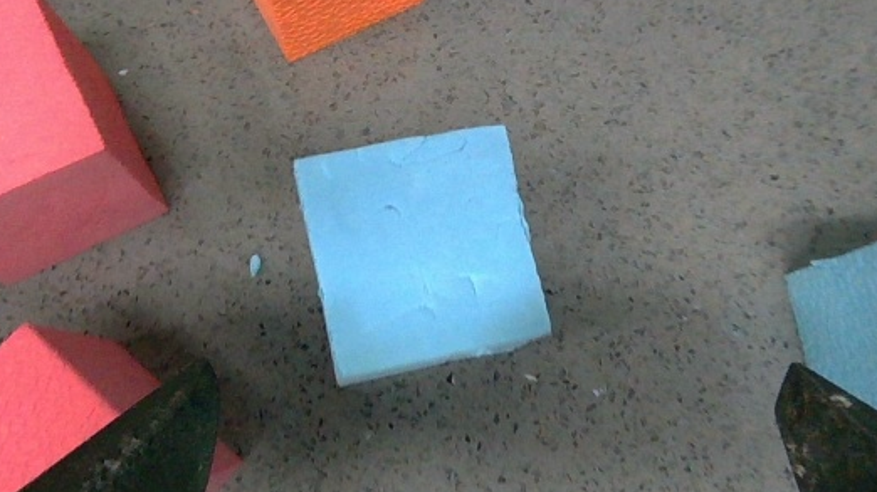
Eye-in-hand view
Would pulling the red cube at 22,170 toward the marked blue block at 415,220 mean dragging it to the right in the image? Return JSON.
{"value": "yes"}
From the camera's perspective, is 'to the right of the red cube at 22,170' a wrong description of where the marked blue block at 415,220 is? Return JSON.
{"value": "no"}
